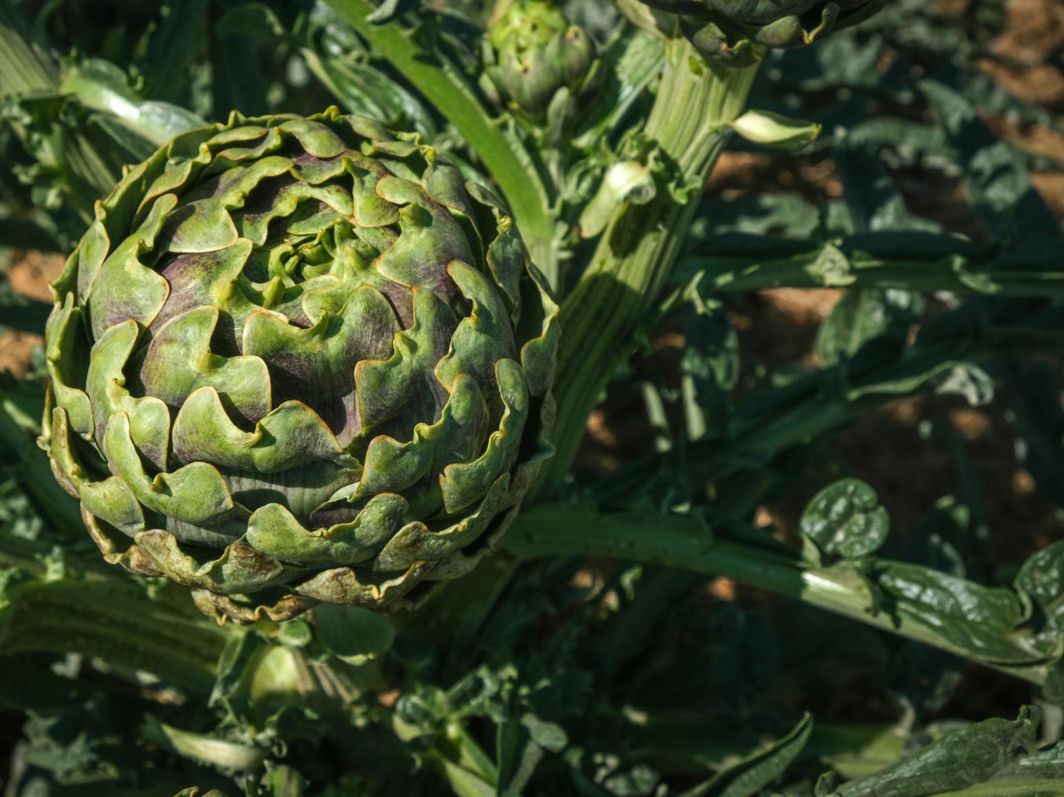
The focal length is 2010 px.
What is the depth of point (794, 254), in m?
0.506
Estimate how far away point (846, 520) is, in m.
0.502
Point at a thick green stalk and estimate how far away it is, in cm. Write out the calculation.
Location: (720, 561)
Endpoints: (522, 516), (1045, 668)
Size in pixels = sqrt((1045 - 522)**2 + (668 - 516)**2) = 545 px
Real size ~ 13.4 cm
Depth = focal length * real size / size in pixels = 2010 * 13.4 / 545 = 49.4 cm
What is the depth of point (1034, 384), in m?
0.638
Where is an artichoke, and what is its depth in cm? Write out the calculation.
Location: (299, 368)
Endpoints: (47, 414), (556, 322)
Size in pixels = sqrt((556 - 47)**2 + (414 - 322)**2) = 517 px
Real size ~ 10.7 cm
Depth = focal length * real size / size in pixels = 2010 * 10.7 / 517 = 41.6 cm
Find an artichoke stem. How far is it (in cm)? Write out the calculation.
Location: (641, 246)
Endpoints: (534, 494), (713, 66)
Size in pixels = sqrt((713 - 534)**2 + (494 - 66)**2) = 464 px
Real size ~ 11.2 cm
Depth = focal length * real size / size in pixels = 2010 * 11.2 / 464 = 48.5 cm
